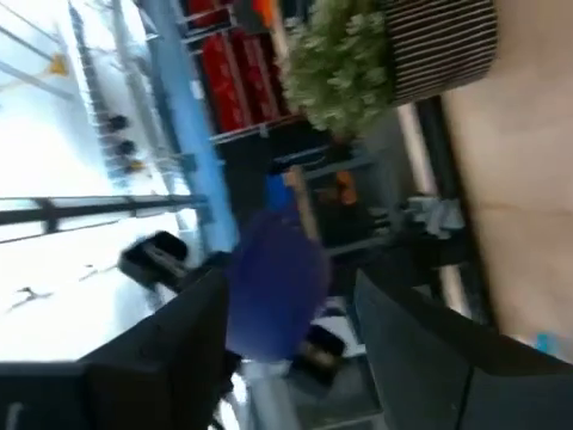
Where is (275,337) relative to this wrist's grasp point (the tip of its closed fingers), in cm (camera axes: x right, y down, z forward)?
(-0.6, 3.8, 7.1)

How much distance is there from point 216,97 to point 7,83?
211.8 cm

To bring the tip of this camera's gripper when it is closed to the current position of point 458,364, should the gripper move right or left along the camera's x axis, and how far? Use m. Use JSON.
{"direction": "right", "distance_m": 0.026}

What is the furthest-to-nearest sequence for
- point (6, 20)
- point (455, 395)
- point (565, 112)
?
point (6, 20), point (565, 112), point (455, 395)

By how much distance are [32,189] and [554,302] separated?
361.7 cm

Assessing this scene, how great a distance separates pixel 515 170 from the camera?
49.1 centimetres

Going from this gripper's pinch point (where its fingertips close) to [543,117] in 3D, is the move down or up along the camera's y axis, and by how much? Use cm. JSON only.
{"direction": "up", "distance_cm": 11.9}

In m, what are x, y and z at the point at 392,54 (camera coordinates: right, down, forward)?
(0.114, -0.175, 0.432)

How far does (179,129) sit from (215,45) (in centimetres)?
107.4

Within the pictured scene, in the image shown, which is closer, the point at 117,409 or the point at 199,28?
the point at 117,409

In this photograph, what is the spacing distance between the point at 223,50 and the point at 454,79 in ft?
14.58

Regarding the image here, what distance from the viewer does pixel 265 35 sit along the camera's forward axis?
4354 millimetres

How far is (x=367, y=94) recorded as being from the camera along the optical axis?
44.9 centimetres

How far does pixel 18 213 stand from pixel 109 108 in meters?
3.27

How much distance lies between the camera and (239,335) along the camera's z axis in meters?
0.18

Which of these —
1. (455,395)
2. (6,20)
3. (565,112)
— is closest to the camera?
(455,395)

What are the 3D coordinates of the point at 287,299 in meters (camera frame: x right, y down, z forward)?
(0.000, 0.038, 0.177)

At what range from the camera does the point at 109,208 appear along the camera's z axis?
8.804ft

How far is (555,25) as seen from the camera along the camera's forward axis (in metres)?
0.37

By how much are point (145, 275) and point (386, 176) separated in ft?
8.80

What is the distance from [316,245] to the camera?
189 mm

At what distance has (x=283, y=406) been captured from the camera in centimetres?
480.1

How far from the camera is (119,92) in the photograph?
4.58 m

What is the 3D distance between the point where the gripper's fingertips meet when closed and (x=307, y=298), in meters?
0.07

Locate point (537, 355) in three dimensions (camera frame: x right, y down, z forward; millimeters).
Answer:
(39, 22, 63)

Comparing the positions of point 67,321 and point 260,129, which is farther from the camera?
point 260,129

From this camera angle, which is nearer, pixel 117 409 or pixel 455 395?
pixel 117 409
